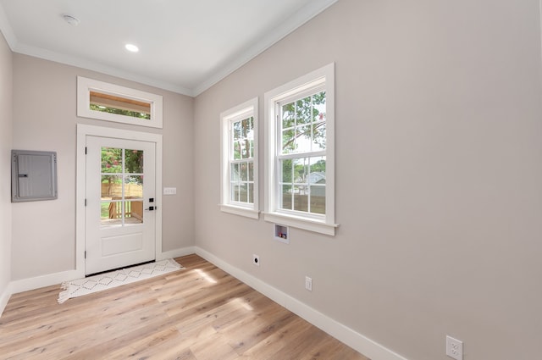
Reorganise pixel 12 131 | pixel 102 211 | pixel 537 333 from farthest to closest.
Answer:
1. pixel 102 211
2. pixel 12 131
3. pixel 537 333

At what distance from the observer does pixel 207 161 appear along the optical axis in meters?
3.84

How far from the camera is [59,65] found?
300cm

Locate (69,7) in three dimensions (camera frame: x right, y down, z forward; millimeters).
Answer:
(-1871, -1600, 2180)

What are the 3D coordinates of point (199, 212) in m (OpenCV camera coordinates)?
(-1.24, 0.56, 4.07)

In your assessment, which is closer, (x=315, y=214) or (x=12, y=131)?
(x=315, y=214)

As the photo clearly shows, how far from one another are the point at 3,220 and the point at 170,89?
2649 mm

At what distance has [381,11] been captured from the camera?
5.56 ft

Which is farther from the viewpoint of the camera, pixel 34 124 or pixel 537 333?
pixel 34 124

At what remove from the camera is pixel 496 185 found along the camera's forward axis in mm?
1241

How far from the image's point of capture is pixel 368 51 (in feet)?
5.79

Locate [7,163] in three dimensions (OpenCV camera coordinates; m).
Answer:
(-2.86, -0.17, 2.55)

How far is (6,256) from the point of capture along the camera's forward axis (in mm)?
2541

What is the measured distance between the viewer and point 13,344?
1.89m

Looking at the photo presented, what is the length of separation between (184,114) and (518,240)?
4238 millimetres

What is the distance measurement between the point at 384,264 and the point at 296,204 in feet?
3.32

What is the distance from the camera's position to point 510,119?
3.94 ft

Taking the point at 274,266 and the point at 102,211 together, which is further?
the point at 102,211

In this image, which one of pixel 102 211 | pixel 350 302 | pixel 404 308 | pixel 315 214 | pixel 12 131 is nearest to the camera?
pixel 404 308

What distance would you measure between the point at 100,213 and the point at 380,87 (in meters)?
3.73

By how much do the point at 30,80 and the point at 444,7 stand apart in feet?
13.7

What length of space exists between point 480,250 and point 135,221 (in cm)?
397

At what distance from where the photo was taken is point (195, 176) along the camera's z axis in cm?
418
